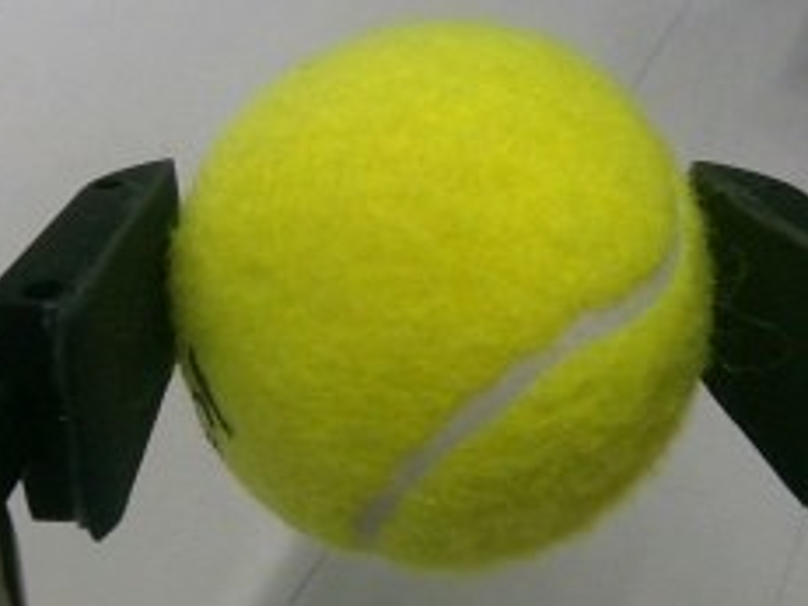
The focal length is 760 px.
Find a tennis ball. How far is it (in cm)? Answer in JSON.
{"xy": [438, 264], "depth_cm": 7.7}
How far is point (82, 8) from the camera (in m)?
0.25
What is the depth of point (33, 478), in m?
0.08
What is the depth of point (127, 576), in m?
0.17
